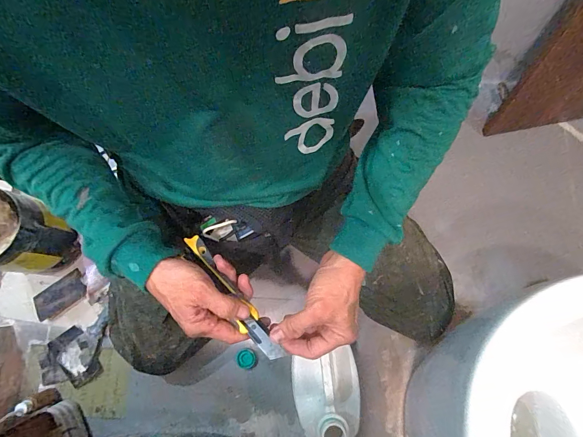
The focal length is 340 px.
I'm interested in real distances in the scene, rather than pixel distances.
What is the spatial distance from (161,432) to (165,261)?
55.1cm

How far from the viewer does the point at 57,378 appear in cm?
75.2

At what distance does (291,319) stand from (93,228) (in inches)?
9.30

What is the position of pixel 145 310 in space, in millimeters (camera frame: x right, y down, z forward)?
(-248, 156, 573)

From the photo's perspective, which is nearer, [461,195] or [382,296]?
[382,296]

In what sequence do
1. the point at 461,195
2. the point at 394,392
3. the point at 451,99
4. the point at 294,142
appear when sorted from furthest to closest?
the point at 461,195, the point at 394,392, the point at 294,142, the point at 451,99

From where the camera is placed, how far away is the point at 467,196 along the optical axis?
2.855ft

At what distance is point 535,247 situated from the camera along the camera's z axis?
82.2cm

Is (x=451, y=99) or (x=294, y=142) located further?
(x=294, y=142)

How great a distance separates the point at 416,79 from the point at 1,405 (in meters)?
1.000

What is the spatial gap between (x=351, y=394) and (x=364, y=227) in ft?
1.149

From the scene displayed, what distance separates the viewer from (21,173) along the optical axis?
366 mm

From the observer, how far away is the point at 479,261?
32.03 inches

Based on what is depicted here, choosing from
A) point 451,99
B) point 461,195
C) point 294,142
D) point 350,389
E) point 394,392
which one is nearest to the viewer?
point 451,99

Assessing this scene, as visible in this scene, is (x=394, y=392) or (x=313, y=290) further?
(x=394, y=392)

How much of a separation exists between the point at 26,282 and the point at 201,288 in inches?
28.34

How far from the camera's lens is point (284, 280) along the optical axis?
793 mm

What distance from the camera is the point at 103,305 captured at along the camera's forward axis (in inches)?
30.50

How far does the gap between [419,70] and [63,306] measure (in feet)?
2.834

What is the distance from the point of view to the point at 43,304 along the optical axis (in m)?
0.784

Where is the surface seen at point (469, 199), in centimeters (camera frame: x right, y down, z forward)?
(45.9, -4.8, 87.0)

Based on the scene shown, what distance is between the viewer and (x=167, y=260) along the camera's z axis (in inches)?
14.29

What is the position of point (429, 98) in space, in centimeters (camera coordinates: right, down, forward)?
(14.6, -12.8, 35.8)
